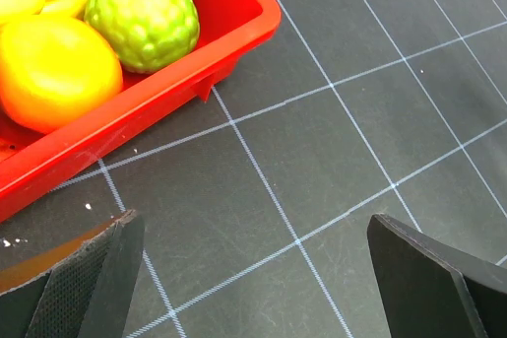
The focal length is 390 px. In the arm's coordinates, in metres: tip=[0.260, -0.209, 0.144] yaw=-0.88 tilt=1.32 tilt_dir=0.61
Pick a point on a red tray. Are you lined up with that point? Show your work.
Red tray: at (4, 166)
Going straight down, the gripper lands at: (200, 278)
Offset right in the picture ≈ -0.105 m
Offset up in the picture ≈ 0.031 m
Picture right, in the arm's axes = (cos(yaw), sin(yaw)) = (cos(-0.88), sin(-0.88)) = (0.637, -0.771)
Picture up, in the arm's axes = (-sin(yaw), cos(yaw)) = (0.771, 0.637)
Move = offset right × picture right + offset up × picture up = -0.105 × (0.637, -0.771) + 0.031 × (0.771, 0.637) = (-0.043, 0.101) m
New position = tip + move = (0.260, -0.209) + (-0.043, 0.101) = (0.217, -0.108) m
Distance to move = √((-0.043)² + 0.101²) = 0.110 m
Lined up (within 0.02 m)? 0.110 ≥ 0.02, so no
